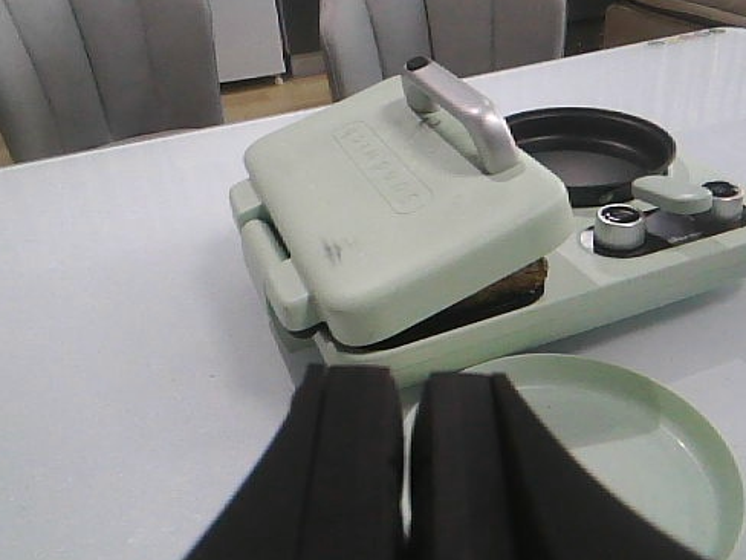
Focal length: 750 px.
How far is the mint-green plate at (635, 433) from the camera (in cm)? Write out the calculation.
Real span ~ 15.0 cm
Edges: (537, 353), (741, 523)
Apparent span = sqrt((741 - 537)**2 + (523 - 353)**2) = 266 px
Depth = focal length * real span / apparent span = 750 * 15.0 / 266 = 42.3 cm
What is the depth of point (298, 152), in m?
0.566
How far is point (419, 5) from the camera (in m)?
1.467
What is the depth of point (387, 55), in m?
1.449
